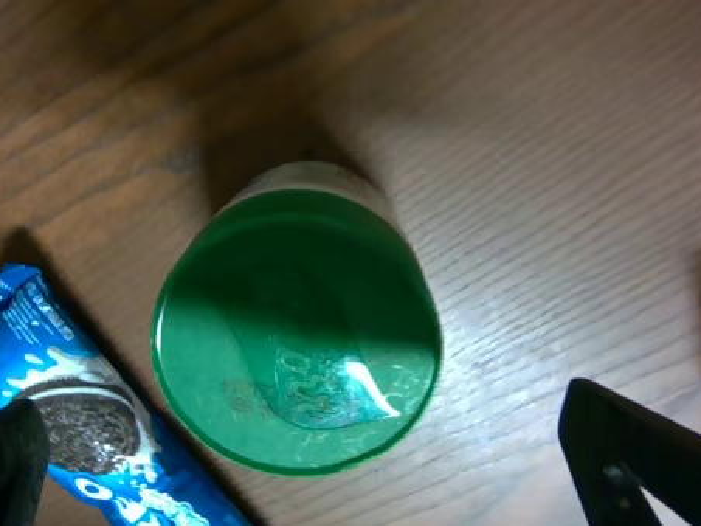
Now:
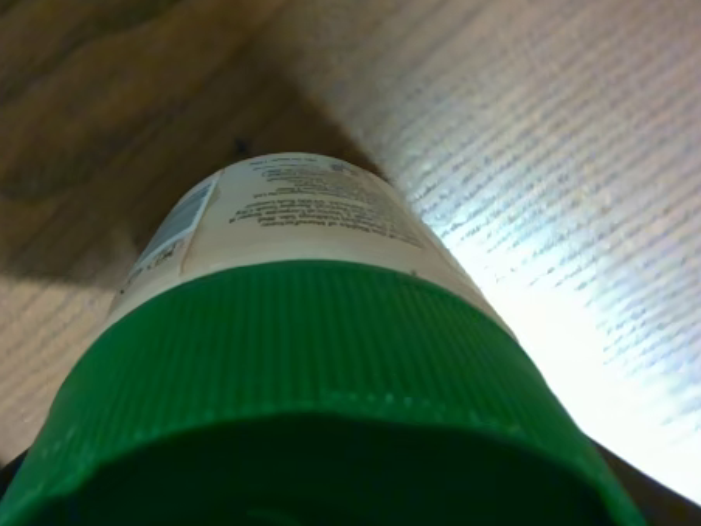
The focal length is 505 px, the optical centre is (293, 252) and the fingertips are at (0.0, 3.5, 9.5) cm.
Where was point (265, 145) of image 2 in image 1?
[321, 154]
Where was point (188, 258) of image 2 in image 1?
[261, 188]
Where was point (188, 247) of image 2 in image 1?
[261, 186]
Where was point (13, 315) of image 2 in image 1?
[150, 245]
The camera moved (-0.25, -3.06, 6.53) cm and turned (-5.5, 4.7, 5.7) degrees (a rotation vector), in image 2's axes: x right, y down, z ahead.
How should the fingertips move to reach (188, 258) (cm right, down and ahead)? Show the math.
Same point in image 1: (261, 188)
Lens distortion: small
Corrected for the turn = (261, 188) rotated by (5.5, -4.7, -5.7) degrees = (209, 143)
Shift in y = 143 - 258 = -115 px
Pixels from centre = 143 - 252 = -109 px
Depth = (focal length · move down - pixels from centre · move ahead) / shift = (505 · (-3.06) - (-109) · 6.53) / (-115) = (-1545.3 - (-711.77)) / (-115) = -833.53 / (-115) = 7.2 cm
Right of the camera = (x - centre x) · depth / focal length = (188 - 293) · 7.2 / 505 = -1.5 cm
Down from the camera = (y - centre y) · depth / focal length = (258 - 252) · 7.2 / 505 = 0.1 cm
From the fingertips = (right, down, depth) - fingertips = (-1.5, 0.1, 7.2) - (0.0, 3.5, 9.5) = (-1.5, -3.4, -2.3) cm
Would the fingertips close on that exact spot? no
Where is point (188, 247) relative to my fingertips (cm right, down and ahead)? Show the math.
Same point in image 1: (261, 186)
Lens distortion: small
Corrected for the turn = (261, 186) rotated by (5.5, -4.7, -5.7) degrees = (209, 141)
Shift in y = 141 - 247 = -106 px
Pixels from centre = 141 - 252 = -111 px
Depth = (focal length · move down - pixels from centre · move ahead) / shift = (505 · (-3.06) - (-111) · 6.53) / (-106) = (-1545.3 - (-724.83)) / (-106) = -820.47 / (-106) = 7.7 cm
Right of the camera = (x - centre x) · depth / focal length = (188 - 293) · 7.7 / 505 = -1.6 cm
Down from the camera = (y - centre y) · depth / focal length = (247 - 252) · 7.7 / 505 = -0.1 cm
From the fingertips = (right, down, depth) - fingertips = (-1.6, -0.1, 7.7) - (0.0, 3.5, 9.5) = (-1.6, -3.6, -1.8) cm
Would the fingertips close on that exact spot? no
